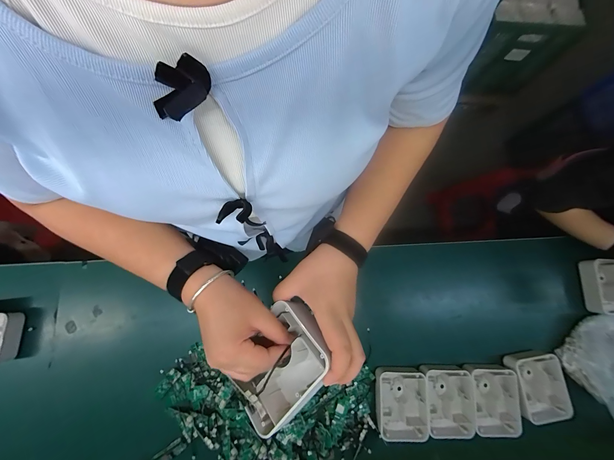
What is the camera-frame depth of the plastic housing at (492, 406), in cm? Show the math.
Opposite edges: (492, 365), (492, 437)
Physical span parallel to the image plane ≈ 15.5 cm
Span in the image = 437 − 365 = 72 px
Focal length ≈ 260 px
Depth = focal length × physical span / span in the image = 260 × 15.5 / 72 = 56.0 cm
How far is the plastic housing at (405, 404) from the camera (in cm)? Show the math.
Opposite edges: (402, 367), (402, 442)
Physical span parallel to the image plane ≈ 15.8 cm
Span in the image = 442 − 367 = 75 px
Depth = focal length × physical span / span in the image = 260 × 15.8 / 75 = 54.8 cm
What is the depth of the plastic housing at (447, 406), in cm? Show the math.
Opposite edges: (447, 365), (447, 439)
Physical span parallel to the image plane ≈ 15.6 cm
Span in the image = 439 − 365 = 74 px
Depth = focal length × physical span / span in the image = 260 × 15.6 / 74 = 54.8 cm
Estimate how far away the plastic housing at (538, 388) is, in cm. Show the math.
Opposite edges: (528, 351), (549, 423)
Physical span parallel to the image plane ≈ 16.3 cm
Span in the image = √((549 − 528)² + (423 − 351)²) = 75 px
Depth = focal length × physical span / span in the image = 260 × 16.3 / 75 = 56.5 cm
